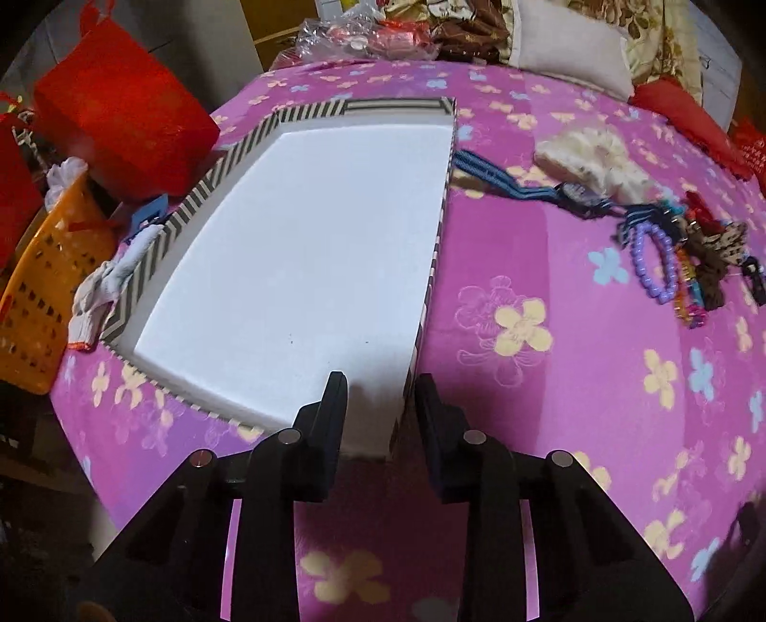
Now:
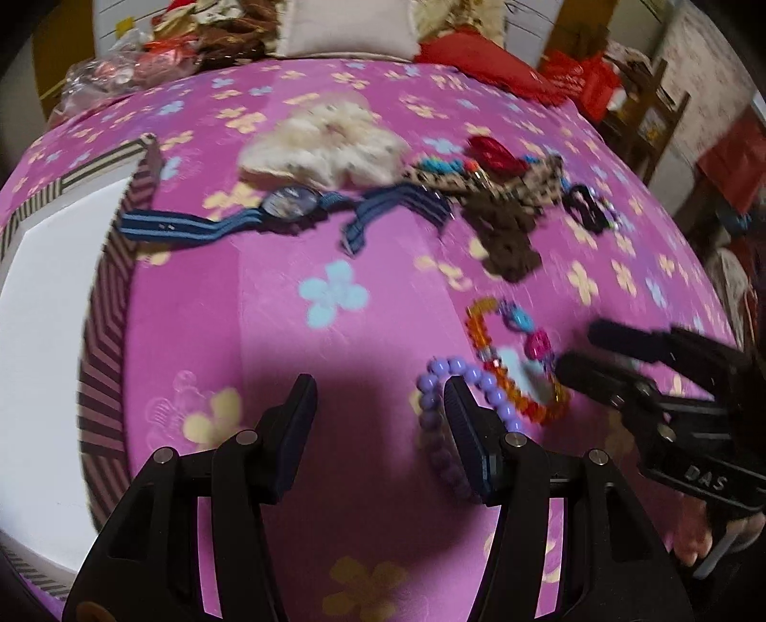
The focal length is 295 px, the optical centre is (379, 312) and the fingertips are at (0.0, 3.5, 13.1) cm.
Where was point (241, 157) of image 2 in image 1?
[538, 147]
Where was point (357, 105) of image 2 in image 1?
[619, 139]
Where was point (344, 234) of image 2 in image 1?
[620, 230]
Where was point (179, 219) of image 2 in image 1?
[501, 173]
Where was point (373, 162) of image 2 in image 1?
[632, 187]
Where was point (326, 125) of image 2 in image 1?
[596, 146]
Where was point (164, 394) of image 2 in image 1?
[481, 286]
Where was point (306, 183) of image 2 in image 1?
[588, 185]
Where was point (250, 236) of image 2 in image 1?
[551, 207]
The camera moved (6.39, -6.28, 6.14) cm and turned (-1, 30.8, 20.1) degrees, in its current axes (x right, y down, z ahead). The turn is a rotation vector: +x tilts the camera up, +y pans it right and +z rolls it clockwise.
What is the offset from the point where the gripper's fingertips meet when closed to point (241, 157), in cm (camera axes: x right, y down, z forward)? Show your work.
Same point in image 1: (538, 147)
Lens distortion: too large to triangulate
Depth ≈ 17.3 cm
Right of the camera ≈ -9.8 cm
Down from the camera ≈ -11.1 cm
From the fingertips = (right, down, depth) − fingertips = (-9.8, -11.1, 17.3) − (0.0, 3.5, 13.1) = (-9.8, -14.6, 4.2) cm
Would closing now pinch that exact spot? no
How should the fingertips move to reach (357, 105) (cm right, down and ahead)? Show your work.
Same point in image 1: (619, 139)
Lens distortion: too large to triangulate
Depth ≈ 20.3 cm
Right of the camera ≈ -1.8 cm
Down from the camera ≈ -17.5 cm
From the fingertips = (right, down, depth) − fingertips = (-1.8, -17.5, 20.3) − (0.0, 3.5, 13.1) = (-1.8, -21.0, 7.2) cm
Would closing now pinch that exact spot? no
